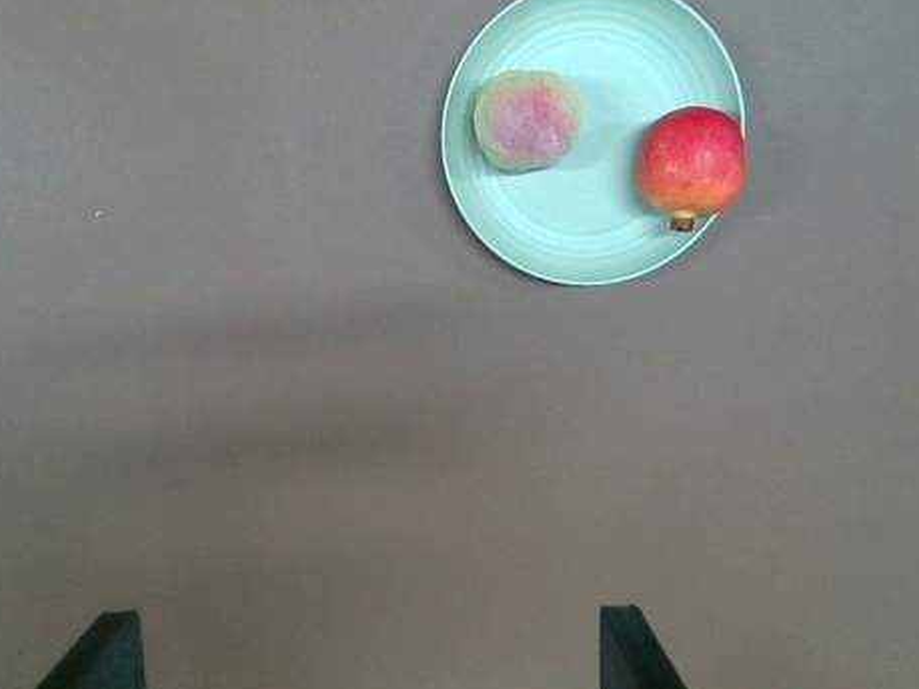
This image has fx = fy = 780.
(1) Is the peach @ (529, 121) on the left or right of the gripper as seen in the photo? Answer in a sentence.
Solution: The peach @ (529, 121) lies to the gripper's right.
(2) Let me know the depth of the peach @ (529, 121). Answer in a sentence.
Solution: The peach @ (529, 121) appears at a camera distance of 21.2 inches.
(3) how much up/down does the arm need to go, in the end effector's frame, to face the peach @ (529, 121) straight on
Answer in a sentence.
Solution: In the wrist camera image, the vertical offset of the peach @ (529, 121) from the gripper's pointing line is 6.5 inches up.
